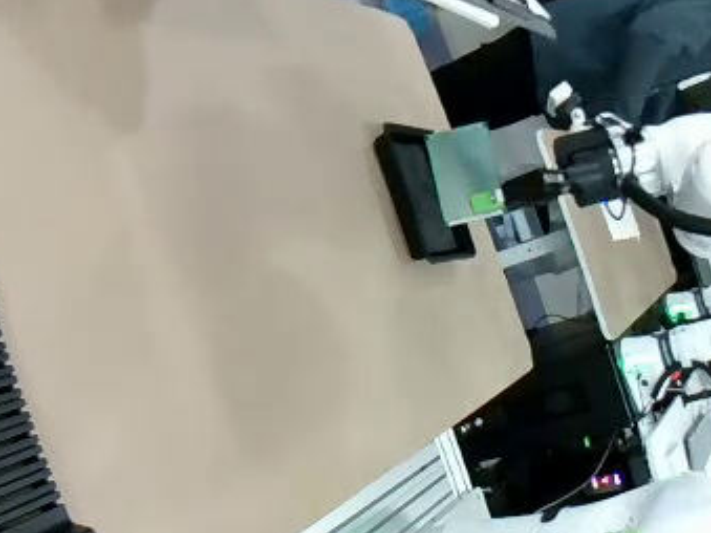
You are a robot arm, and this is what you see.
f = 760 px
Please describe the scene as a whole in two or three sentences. A largely empty beige tabletop fills most of the view, with a black ridged object at the lower left edge. On the right, a white robotic arm with a black gripper holds a flat, pale green panel above a black rectangular tray. Beyond the table are a second, smaller wooden-toned surface, cables, white equipment and a dark area with small coloured lights.
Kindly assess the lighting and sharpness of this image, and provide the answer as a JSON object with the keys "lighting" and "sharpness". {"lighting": "bright overall, with soft shadows on the tabletop and very dark areas beyond its edge", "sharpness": "somewhat soft, with limited fine detail"}
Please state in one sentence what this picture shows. A robotic arm holds a translucent greenish panel over a black tray at the edge of a beige tabletop.
Teleop here, how wide is the object at 464,171 so I can set the jaws? In centimeters, please. A rough figure will do. Don't use digits. eight centimetres
In this picture, how far from the camera is the tray at 410,204? In centimeters, please. A rough figure will do. Don't use digits. ninety-four centimetres
